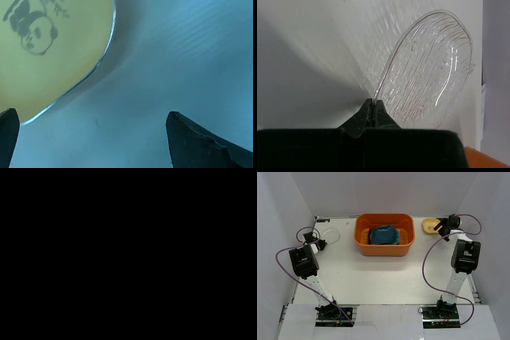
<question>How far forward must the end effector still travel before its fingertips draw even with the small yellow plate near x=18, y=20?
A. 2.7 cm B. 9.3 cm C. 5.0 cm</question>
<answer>B.</answer>
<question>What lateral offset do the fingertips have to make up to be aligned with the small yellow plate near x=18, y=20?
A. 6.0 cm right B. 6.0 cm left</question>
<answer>B.</answer>
